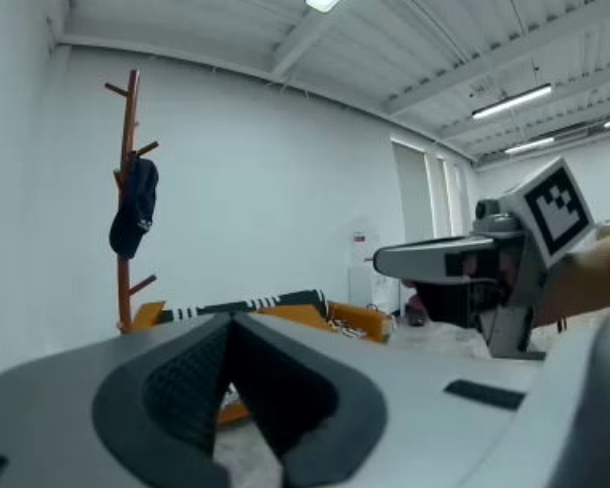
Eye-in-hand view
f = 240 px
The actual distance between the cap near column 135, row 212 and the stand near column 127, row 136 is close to 9 inches.
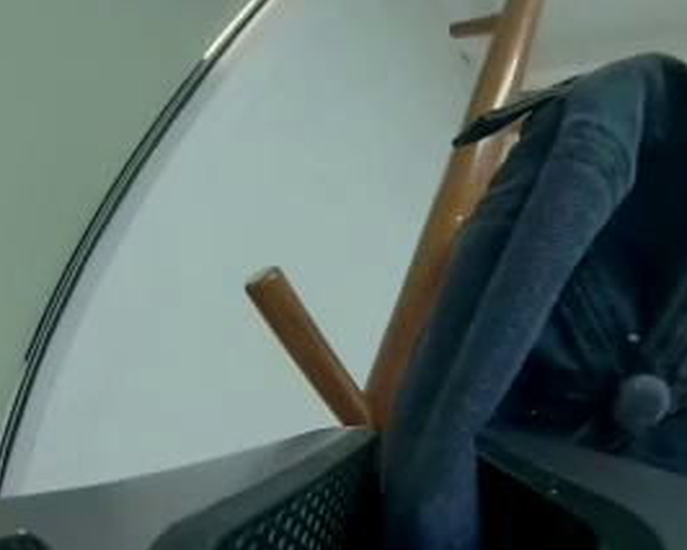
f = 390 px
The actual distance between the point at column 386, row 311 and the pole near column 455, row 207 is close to 44 inches.
